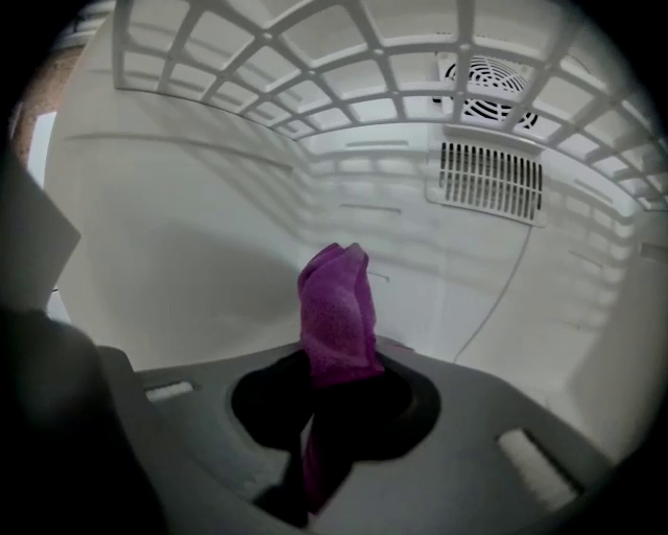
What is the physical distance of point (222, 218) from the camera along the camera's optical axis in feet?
0.329

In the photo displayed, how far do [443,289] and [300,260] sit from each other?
5.74 inches

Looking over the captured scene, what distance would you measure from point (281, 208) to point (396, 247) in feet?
0.363

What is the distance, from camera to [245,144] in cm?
9.3

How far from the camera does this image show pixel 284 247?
0.516ft

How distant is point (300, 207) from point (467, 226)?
15.3 centimetres

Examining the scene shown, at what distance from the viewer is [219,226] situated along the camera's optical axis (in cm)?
10.0

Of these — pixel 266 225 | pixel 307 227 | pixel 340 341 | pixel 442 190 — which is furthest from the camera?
pixel 307 227

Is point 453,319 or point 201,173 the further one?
point 453,319

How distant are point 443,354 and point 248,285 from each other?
19.2cm

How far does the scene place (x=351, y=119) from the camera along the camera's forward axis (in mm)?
90

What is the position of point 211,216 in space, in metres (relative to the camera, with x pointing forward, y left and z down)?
(0.093, 0.089, -0.033)

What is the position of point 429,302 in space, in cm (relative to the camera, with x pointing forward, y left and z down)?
(12.0, -7.9, 3.3)

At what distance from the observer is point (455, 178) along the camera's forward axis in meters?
0.094

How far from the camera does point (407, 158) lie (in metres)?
0.107

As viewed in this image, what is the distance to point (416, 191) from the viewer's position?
11.1cm

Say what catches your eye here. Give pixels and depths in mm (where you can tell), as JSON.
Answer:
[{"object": "white back wall", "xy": [208, 241], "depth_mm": 96}, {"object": "vent grille", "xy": [491, 184]}, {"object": "purple cloth", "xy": [337, 312], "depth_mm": 80}]

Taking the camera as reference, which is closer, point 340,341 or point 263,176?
point 340,341
